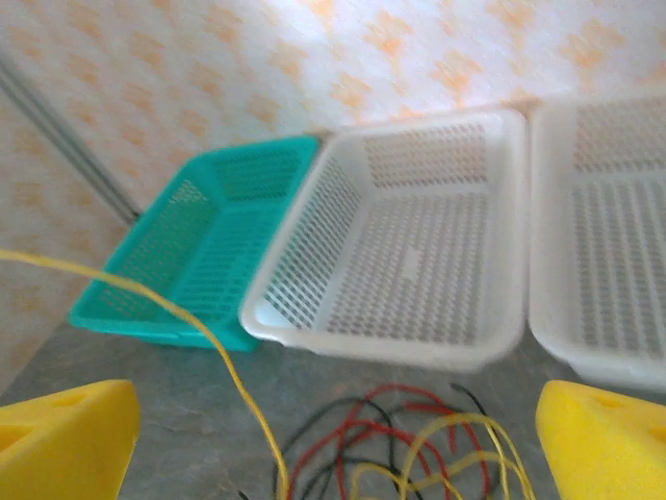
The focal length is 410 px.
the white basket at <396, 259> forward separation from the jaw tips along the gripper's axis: 0.397 m.
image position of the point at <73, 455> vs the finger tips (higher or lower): Lower.
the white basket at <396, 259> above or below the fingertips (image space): Above.
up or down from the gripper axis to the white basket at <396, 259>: Down.
